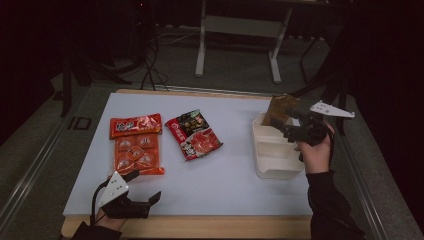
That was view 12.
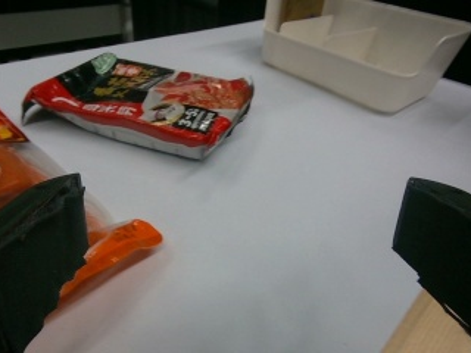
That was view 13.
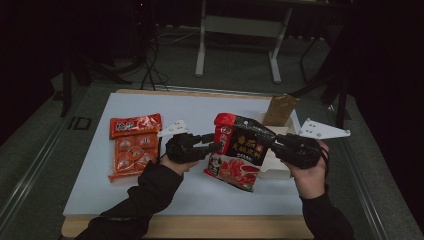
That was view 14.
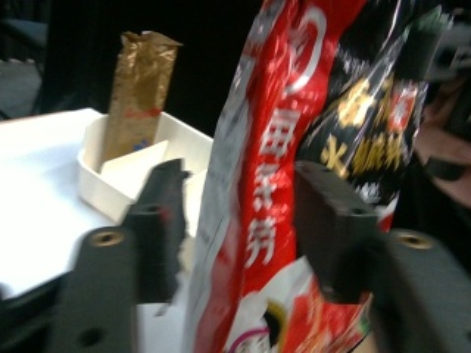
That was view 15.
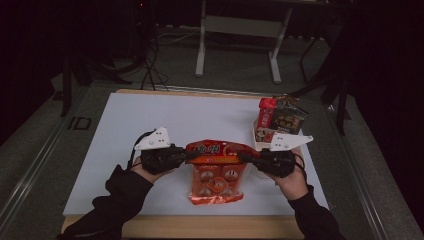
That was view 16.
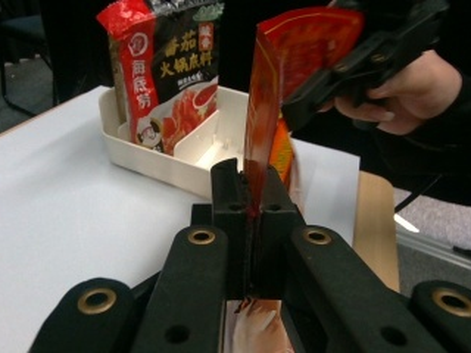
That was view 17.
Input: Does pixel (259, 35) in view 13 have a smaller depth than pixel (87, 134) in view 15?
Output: Nope.
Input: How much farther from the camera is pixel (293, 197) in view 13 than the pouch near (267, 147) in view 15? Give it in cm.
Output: 13.4 centimetres.
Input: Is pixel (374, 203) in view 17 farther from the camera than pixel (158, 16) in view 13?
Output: Nope.
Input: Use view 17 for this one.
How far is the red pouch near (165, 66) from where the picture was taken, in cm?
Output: Approx. 36.8 centimetres.
